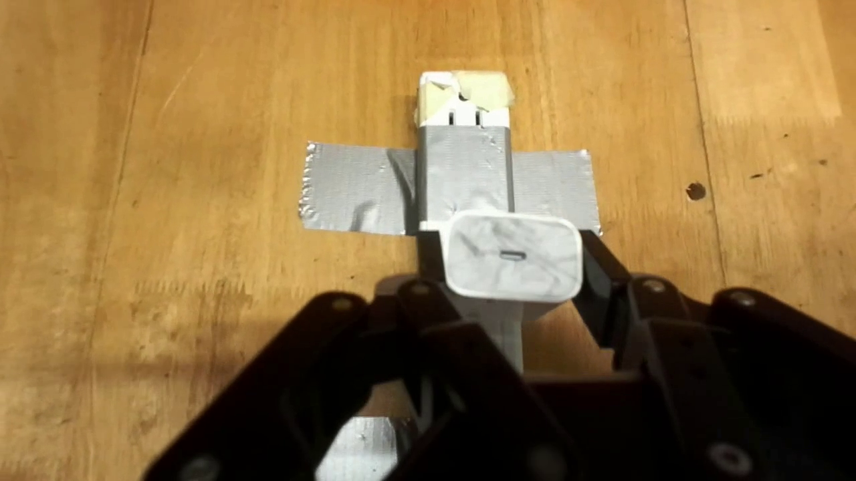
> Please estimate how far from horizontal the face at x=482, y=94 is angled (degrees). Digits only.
0
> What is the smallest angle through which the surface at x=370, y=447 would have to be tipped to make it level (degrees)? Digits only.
2
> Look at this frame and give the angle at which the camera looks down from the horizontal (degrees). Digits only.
74
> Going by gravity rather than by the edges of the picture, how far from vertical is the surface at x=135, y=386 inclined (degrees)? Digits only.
90
